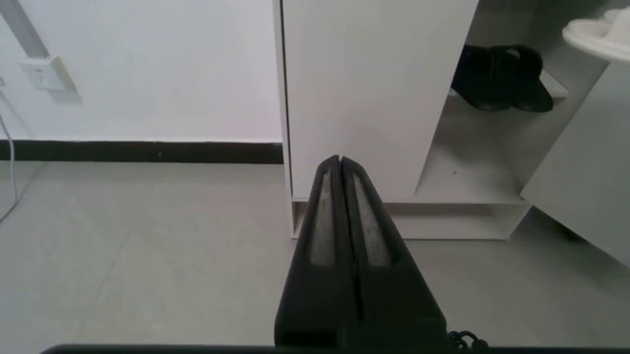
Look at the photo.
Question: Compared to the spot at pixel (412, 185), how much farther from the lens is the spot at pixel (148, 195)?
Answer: 21.4 cm.

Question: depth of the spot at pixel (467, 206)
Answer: 80.1 cm.

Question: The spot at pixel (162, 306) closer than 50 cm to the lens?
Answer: No.

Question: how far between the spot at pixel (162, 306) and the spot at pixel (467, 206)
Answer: 72.1 cm.

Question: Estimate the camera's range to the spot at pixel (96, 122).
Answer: 84.6 cm.

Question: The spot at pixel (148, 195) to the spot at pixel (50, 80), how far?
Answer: 33.6 cm.

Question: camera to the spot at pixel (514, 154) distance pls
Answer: 71.8 cm.

